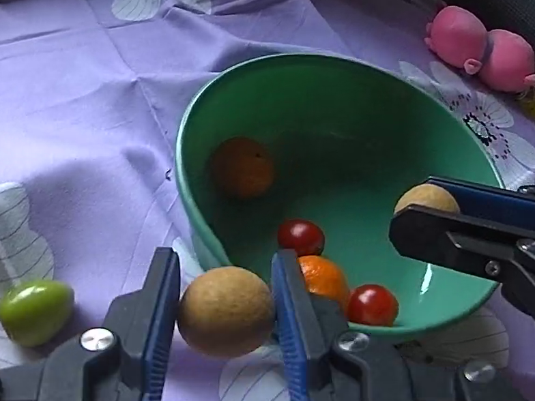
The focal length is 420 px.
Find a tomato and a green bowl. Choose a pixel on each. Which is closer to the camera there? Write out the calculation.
Tomato: pixel (299, 235), depth ≈ 24.6 cm
Green bowl: pixel (349, 134), depth ≈ 31.3 cm
Compare the depths: 24.6 < 31.3
Closer: tomato
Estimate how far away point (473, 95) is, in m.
0.466
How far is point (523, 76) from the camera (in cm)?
47.1
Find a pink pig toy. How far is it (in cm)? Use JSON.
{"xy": [458, 38], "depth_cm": 48.7}
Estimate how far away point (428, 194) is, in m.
0.137
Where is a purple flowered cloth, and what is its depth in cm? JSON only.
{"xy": [11, 143], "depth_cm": 26.3}
